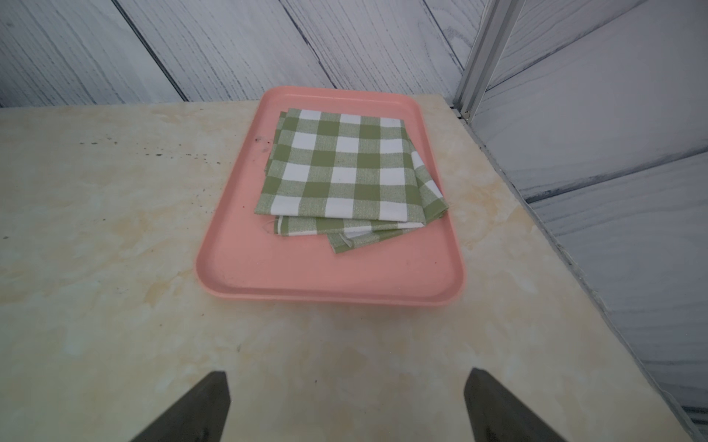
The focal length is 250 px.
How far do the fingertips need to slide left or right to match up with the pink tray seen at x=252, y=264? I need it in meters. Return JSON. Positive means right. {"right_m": -0.083}
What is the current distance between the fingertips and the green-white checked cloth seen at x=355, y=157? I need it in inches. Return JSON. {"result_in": 8.5}
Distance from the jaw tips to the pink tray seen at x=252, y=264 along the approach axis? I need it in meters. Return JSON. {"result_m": 0.112}
